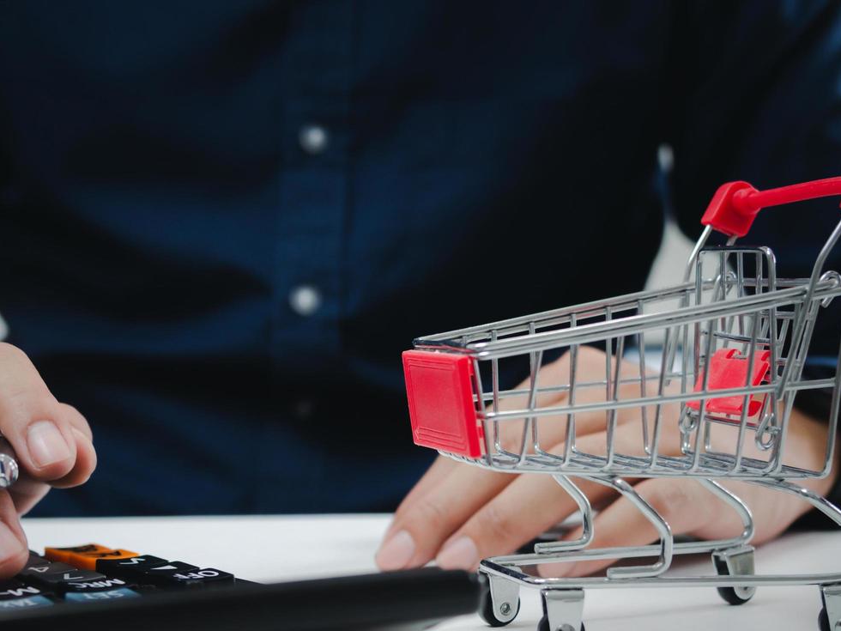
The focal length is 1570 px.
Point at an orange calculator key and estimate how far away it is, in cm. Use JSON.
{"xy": [86, 555], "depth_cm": 35.8}
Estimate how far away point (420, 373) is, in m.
0.35
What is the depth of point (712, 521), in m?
0.45
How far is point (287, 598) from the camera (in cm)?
27.1
